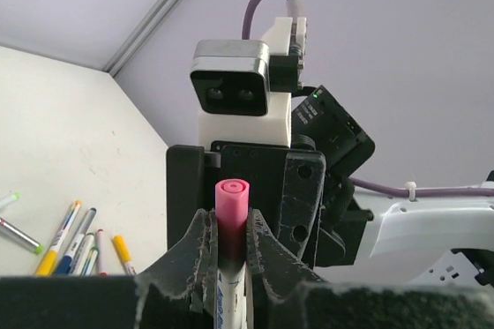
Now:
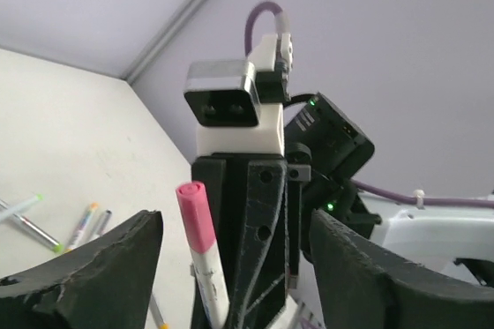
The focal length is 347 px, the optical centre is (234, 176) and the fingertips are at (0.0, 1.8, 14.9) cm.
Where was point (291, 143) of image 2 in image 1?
[296, 135]
